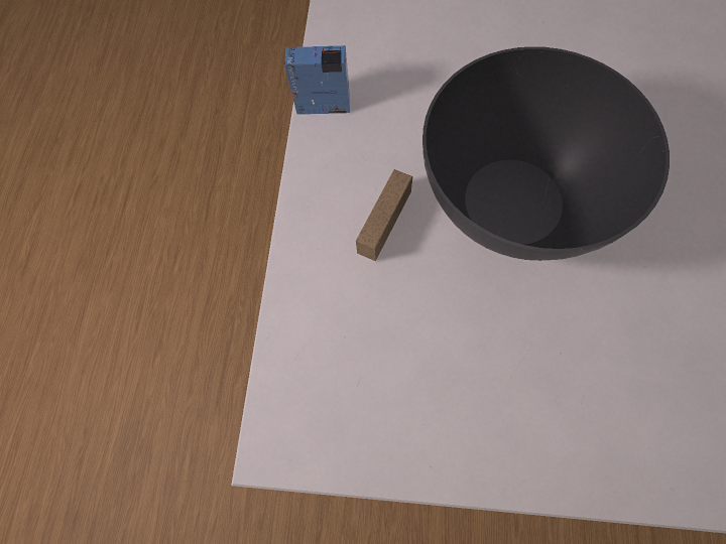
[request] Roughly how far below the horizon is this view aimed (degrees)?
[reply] approx. 69°
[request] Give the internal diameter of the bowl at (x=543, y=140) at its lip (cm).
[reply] approx. 20.4 cm
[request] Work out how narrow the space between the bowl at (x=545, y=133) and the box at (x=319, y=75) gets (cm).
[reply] approx. 11.2 cm
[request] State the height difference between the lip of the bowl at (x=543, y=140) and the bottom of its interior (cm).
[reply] approx. 10.8 cm
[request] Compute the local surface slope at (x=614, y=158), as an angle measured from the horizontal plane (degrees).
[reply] approx. 64°
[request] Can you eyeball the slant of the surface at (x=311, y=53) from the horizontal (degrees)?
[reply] approx. 0°
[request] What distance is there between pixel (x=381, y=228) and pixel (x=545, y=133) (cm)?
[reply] approx. 20.6 cm
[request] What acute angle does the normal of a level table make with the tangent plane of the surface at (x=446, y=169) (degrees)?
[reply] approx. 31°
